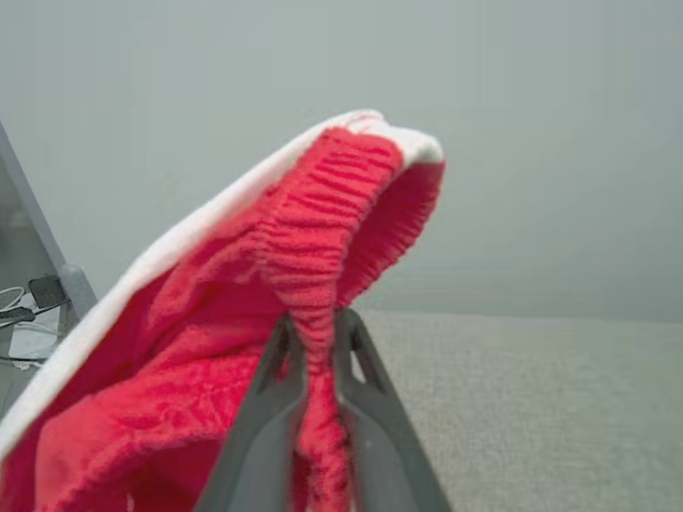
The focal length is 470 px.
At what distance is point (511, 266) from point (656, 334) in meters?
0.29

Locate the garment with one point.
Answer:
(312, 238)

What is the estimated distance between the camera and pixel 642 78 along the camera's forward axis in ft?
1.54

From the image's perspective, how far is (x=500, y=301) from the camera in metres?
0.63

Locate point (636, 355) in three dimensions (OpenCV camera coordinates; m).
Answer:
(0.190, 0.064, 0.296)

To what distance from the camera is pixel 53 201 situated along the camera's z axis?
0.65 meters

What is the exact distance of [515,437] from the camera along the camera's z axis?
0.25 m

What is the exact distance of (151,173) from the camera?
1.970ft

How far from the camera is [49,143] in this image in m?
0.59

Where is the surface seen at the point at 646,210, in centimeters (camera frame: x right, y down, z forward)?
(35.1, -5.2, 54.0)

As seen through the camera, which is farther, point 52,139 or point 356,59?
point 52,139

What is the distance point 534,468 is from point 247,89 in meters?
0.46

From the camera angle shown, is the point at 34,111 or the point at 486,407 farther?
the point at 34,111

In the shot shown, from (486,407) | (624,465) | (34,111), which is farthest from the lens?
(34,111)

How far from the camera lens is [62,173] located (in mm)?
619

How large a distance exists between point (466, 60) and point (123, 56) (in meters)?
0.37

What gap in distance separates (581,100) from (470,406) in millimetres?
373

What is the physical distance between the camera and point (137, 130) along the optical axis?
0.57 metres
